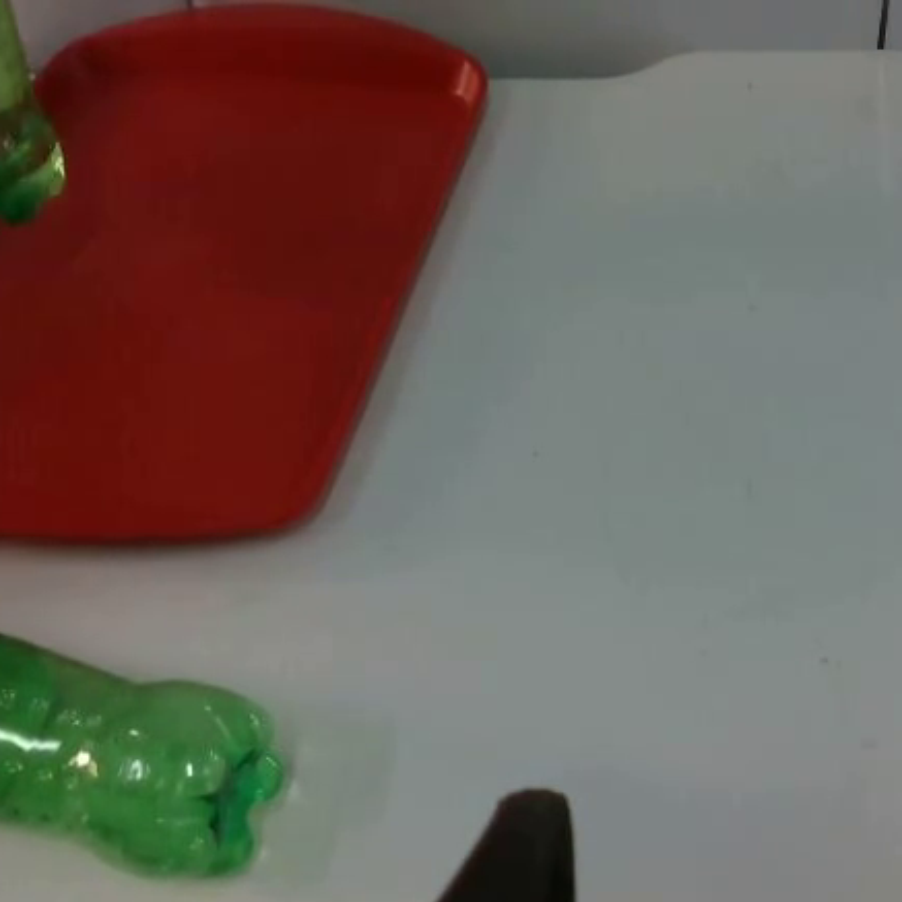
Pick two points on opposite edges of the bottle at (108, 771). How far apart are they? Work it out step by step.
Actual span ≈ 5.0 cm
Edges: (91, 842), (131, 682)
Span in the image = √((131 - 91)² + (842 - 682)²) = 165 px
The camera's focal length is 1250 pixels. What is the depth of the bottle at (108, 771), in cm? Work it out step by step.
Depth = focal length · actual span / span in the image = 1250 · 5.0 / 165 = 37.9 cm
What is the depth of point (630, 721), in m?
0.45
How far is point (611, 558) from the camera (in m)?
0.49
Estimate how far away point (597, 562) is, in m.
0.49
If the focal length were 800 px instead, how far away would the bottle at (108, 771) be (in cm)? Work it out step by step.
Depth = focal length · actual span / span in the image = 800 · 5.0 / 165 = 24.2 cm
